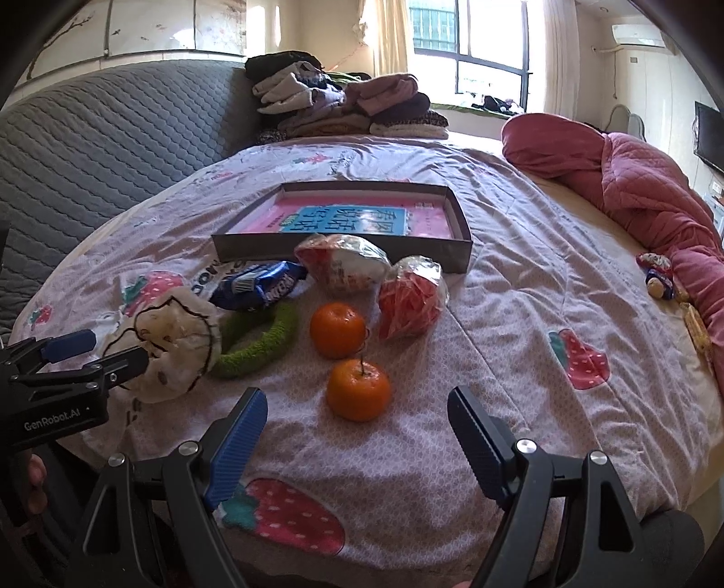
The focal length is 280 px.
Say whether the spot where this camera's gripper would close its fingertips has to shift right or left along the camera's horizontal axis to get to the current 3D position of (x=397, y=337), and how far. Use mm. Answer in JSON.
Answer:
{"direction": "right", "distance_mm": 26}

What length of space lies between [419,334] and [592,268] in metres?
0.27

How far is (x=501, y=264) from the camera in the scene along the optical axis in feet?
0.92

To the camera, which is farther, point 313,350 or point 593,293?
point 593,293

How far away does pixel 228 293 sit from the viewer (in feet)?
0.69

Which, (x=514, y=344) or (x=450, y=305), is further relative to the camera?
(x=450, y=305)

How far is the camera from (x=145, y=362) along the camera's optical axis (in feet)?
0.47

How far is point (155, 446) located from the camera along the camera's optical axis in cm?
14.0

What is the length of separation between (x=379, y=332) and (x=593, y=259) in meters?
0.34

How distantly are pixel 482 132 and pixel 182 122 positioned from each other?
2.73 metres

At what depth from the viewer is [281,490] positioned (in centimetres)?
12.9

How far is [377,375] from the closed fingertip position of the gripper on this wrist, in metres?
0.04

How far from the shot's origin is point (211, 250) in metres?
0.34

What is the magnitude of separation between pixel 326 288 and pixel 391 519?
0.575 ft

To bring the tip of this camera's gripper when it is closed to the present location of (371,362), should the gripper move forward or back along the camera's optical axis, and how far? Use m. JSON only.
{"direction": "forward", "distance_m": 0.066}

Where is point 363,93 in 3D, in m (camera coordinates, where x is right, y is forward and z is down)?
(0.018, 1.024, -1.079)

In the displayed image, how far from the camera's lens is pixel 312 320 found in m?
0.20

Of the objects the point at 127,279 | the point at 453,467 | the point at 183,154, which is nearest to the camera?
the point at 453,467

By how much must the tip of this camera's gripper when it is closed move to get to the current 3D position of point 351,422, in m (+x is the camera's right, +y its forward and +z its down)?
(-0.006, 0.032, 0.028)

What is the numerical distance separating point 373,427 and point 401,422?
1.7 cm

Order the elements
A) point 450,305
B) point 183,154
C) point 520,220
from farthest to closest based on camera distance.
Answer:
1. point 183,154
2. point 520,220
3. point 450,305

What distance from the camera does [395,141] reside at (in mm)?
840

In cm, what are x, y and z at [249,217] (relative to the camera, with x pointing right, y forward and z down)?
(-16.6, 38.0, -15.0)

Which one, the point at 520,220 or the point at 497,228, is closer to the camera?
the point at 497,228

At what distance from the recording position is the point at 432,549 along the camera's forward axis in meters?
0.10

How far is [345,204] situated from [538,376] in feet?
1.23

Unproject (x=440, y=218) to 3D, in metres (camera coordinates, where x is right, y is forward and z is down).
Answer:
(0.117, 0.370, -0.141)
